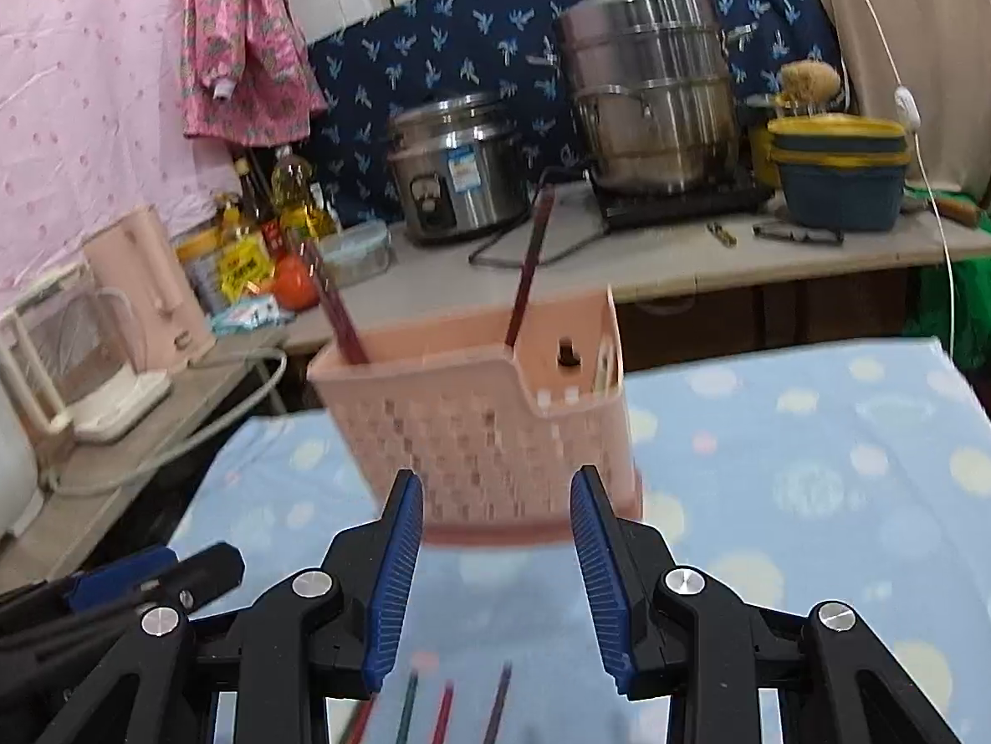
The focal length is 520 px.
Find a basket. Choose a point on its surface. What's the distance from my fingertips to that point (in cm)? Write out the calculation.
Where the fingertips would meet: at (500, 501), depth: about 12.9 cm
Basket: at (494, 428), depth: about 28.6 cm
Ahead = object depth - fingertip depth = 28.6 - 12.9 = 15.7 cm
Right of the fingertips: about -0.2 cm
Down from the fingertips: about 0.2 cm
Distance = sqrt(ahead^2 + right^2 + down^2) = sqrt(15.7^2 + (-0.2)^2 + 0.2^2) = 15.7 cm
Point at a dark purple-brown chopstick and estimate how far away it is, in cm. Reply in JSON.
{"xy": [499, 703], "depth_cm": 22.9}
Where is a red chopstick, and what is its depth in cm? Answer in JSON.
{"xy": [448, 695], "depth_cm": 23.9}
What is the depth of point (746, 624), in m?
0.06
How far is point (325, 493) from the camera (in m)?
0.43
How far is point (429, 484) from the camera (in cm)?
32.2
